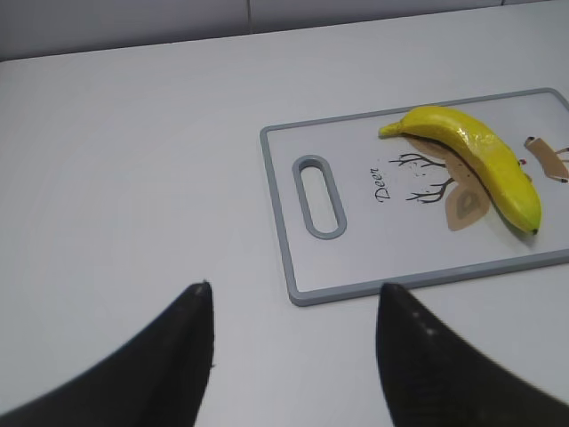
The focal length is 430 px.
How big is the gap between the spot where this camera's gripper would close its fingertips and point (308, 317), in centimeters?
25.4

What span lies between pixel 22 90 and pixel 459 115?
55.6cm

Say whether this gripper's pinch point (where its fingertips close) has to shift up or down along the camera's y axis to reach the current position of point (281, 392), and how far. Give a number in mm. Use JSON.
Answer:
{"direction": "down", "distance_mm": 111}

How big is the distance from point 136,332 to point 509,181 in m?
0.354

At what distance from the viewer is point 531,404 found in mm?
67

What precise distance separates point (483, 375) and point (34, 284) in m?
0.417

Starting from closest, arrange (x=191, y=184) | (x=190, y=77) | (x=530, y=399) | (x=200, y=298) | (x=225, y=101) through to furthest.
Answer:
(x=530, y=399), (x=200, y=298), (x=191, y=184), (x=225, y=101), (x=190, y=77)

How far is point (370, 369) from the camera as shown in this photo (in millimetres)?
335

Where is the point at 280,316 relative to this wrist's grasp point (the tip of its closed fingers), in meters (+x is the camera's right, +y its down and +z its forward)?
(-0.007, 0.064, 0.246)

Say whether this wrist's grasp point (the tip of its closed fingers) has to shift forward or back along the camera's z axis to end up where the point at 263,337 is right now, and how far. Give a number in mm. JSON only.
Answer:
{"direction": "forward", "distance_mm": 235}

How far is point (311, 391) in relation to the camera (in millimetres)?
327

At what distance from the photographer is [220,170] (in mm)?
477

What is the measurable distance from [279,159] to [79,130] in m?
0.253

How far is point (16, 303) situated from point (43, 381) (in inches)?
3.23

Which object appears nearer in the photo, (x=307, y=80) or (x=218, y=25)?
(x=307, y=80)

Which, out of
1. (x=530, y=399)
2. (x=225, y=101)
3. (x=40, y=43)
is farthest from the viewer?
(x=40, y=43)

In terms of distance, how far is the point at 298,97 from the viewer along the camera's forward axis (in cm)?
55.2

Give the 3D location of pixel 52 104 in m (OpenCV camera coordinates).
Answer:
(-0.303, -0.124, 0.569)

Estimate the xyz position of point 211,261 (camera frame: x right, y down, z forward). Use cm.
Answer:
(-7.0, 5.6, 40.3)

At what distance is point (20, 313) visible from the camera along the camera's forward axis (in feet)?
1.242

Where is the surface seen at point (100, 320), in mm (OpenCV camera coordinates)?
(-157, 101, 371)

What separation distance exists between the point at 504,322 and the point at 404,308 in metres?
0.303

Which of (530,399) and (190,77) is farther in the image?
(190,77)

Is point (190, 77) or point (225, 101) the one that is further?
point (190, 77)

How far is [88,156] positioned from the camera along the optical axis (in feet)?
1.649

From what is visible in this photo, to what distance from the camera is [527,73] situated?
55.5 centimetres

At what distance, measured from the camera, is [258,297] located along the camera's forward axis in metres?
0.377
